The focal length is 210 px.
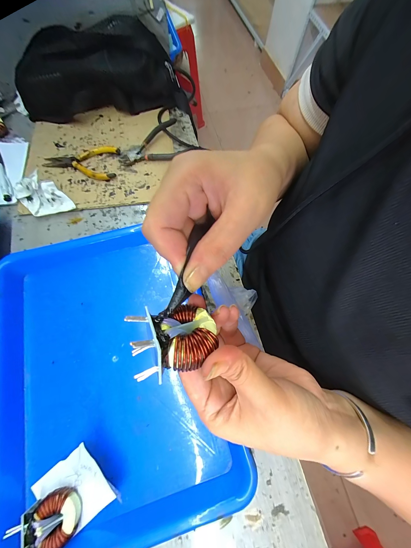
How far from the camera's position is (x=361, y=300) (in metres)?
0.168

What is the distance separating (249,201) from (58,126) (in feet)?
1.560

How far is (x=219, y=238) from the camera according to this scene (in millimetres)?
127

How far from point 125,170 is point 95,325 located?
0.858 feet

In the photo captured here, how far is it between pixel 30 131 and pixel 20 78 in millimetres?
77

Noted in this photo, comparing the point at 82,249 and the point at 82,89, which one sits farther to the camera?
the point at 82,89

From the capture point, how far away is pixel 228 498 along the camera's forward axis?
203 mm

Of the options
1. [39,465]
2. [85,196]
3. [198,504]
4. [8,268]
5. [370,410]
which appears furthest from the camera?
[85,196]

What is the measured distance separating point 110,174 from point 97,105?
175mm

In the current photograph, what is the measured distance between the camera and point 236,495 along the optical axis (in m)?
0.203

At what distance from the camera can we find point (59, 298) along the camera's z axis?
11.32 inches

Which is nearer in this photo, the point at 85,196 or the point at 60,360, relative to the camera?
the point at 60,360

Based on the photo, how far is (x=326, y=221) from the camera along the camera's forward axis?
0.617ft

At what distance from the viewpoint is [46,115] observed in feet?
1.324

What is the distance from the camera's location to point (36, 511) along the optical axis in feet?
0.650

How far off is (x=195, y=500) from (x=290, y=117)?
42.8 cm

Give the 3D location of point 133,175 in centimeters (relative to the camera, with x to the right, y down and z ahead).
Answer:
(-12.4, -17.0, 36.6)

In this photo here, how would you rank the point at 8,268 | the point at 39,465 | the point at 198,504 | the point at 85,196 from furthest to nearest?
1. the point at 85,196
2. the point at 8,268
3. the point at 39,465
4. the point at 198,504

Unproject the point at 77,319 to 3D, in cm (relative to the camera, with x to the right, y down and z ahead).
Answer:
(-17.0, 6.0, 28.2)

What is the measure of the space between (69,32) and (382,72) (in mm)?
503

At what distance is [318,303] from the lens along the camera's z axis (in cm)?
19.9

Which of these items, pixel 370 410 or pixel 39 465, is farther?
pixel 39 465

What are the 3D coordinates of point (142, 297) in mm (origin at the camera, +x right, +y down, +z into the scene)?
(-88, 32, 294)
